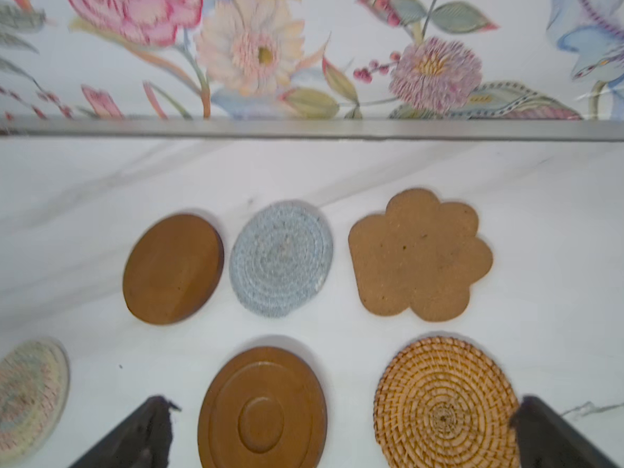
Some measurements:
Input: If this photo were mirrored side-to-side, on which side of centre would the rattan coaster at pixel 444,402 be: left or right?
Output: left
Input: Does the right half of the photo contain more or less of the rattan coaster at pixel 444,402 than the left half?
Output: more
